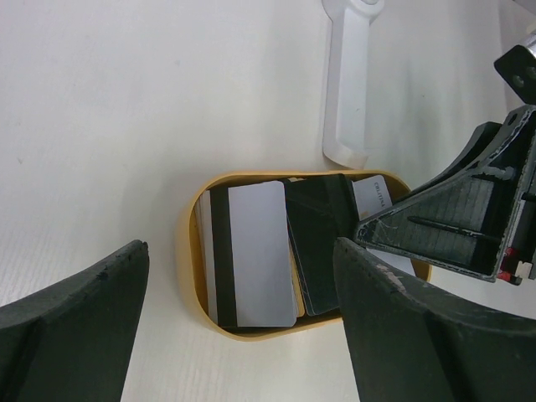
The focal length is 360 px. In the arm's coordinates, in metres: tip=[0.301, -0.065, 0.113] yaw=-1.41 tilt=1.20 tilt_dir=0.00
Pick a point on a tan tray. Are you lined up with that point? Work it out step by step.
Tan tray: pixel (190, 264)
Going straight down, the gripper lands at: (193, 266)
Error right in the image ≈ -0.004 m
Error up in the image ≈ 0.001 m
Image right, in the arm's axes = (cos(yaw), sin(yaw)) = (cos(-1.41), sin(-1.41)) = (0.160, -0.987)
Image up, in the arm's axes = (-sin(yaw), cos(yaw)) = (0.987, 0.160)
Move = error right * image right + error up * image up = -0.004 * (0.160, -0.987) + 0.001 * (0.987, 0.160) = (0.000, 0.004) m
Target = tip + move = (0.301, -0.065) + (0.000, 0.004) = (0.301, -0.061) m
Length of the move = sqrt(0.000^2 + 0.004^2) = 0.004 m
Lined up (within 0.02 m)? 0.004 < 0.02, so yes
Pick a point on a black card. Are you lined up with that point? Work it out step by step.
Black card: pixel (321, 208)
Going straight down, the gripper lands at: (193, 266)
Error right in the image ≈ 0.085 m
Error up in the image ≈ 0.041 m
Image right, in the arm's axes = (cos(yaw), sin(yaw)) = (cos(-1.41), sin(-1.41)) = (0.160, -0.987)
Image up, in the arm's axes = (-sin(yaw), cos(yaw)) = (0.987, 0.160)
Move = error right * image right + error up * image up = 0.085 * (0.160, -0.987) + 0.041 * (0.987, 0.160) = (0.054, -0.077) m
Target = tip + move = (0.301, -0.065) + (0.054, -0.077) = (0.355, -0.142) m
Length of the move = sqrt(0.054^2 + (-0.077)^2) = 0.094 m
Lined up (within 0.02 m)? 0.094 >= 0.02, so no
